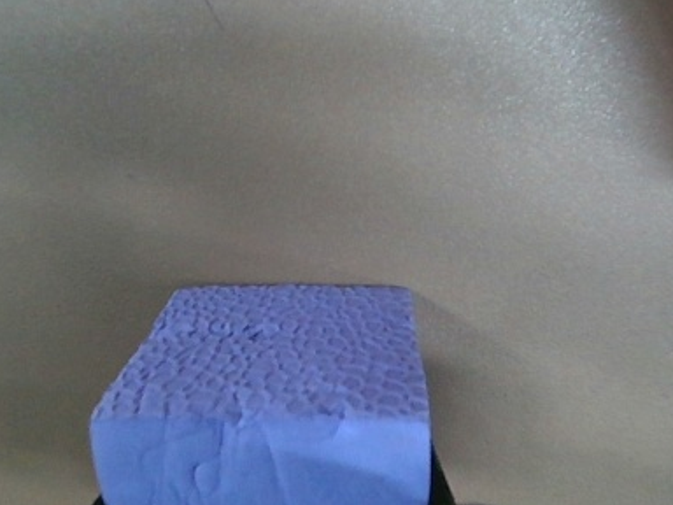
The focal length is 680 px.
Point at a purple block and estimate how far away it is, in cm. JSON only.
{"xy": [262, 432], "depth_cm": 10.8}
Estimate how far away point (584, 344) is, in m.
0.164
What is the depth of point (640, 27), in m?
0.144
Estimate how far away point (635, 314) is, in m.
0.161
